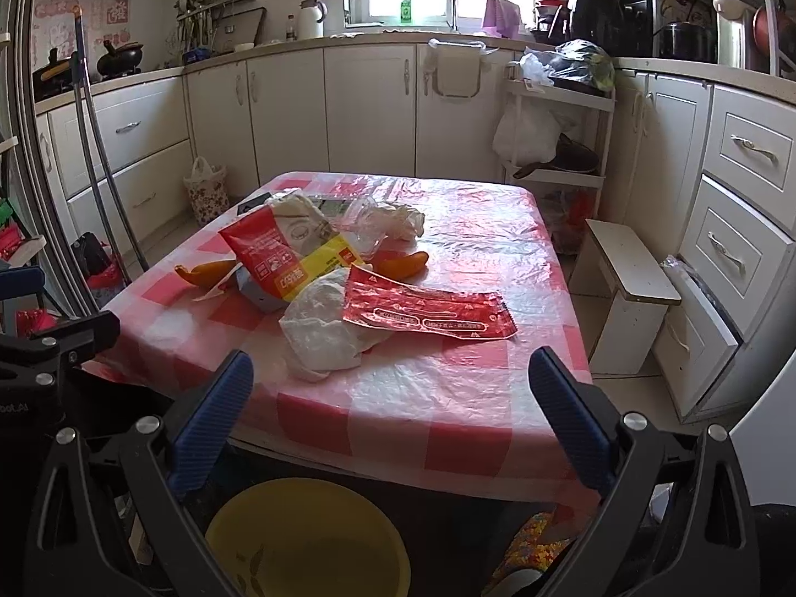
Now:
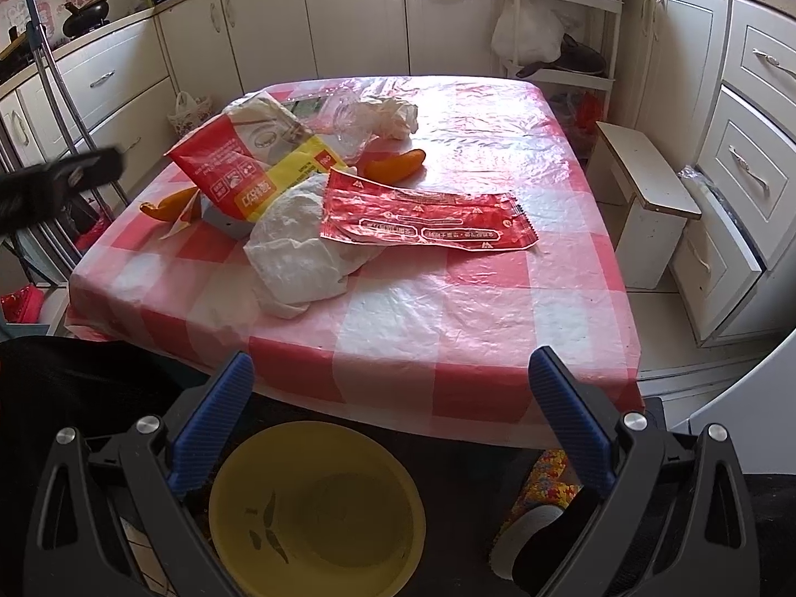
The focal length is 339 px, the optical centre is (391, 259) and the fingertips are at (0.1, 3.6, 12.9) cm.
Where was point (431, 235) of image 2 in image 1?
[430, 325]
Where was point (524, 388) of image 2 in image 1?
[501, 444]
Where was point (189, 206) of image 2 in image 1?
[226, 277]
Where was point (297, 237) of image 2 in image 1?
[324, 318]
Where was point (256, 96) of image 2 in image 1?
[291, 190]
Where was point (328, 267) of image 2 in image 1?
[347, 344]
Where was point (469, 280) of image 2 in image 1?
[459, 362]
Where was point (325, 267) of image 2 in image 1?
[345, 344]
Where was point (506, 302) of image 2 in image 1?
[488, 379]
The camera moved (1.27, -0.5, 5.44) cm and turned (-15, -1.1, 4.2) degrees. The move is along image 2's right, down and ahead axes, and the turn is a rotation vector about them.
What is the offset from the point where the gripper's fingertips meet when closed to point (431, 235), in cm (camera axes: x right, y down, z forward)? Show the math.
Match in image 1: (430, 325)
Lens distortion: small
Corrected for the turn = (430, 325) rotated by (15, 1.1, -4.2) degrees = (437, 232)
Disparity in x = 437 − 431 = 6 px, too small to triangulate
Depth ≈ 22.5 cm
Right of the camera = (x − centre x) × depth ÷ focal length = (431 − 391) × 22.5 ÷ 339 = 2.7 cm
Down from the camera = (y − centre y) × depth ÷ focal length = (235 − 259) × 22.5 ÷ 339 = -1.6 cm
Offset = (right, down, depth) − fingertips = (2.7, -1.6, 22.5) − (0.1, 3.6, 12.9) = (2.6, -5.2, 9.6) cm
Would the fingertips close on that exact spot? no
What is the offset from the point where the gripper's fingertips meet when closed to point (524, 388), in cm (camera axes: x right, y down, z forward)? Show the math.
Match in image 1: (501, 444)
Lens distortion: too large to triangulate
Depth ≈ 15.7 cm
Right of the camera ≈ 6.9 cm
Down from the camera ≈ 6.7 cm
Offset = (right, down, depth) − fingertips = (6.9, 6.7, 15.7) − (0.1, 3.6, 12.9) = (6.8, 3.1, 2.8) cm
Would the fingertips close on that exact spot? no
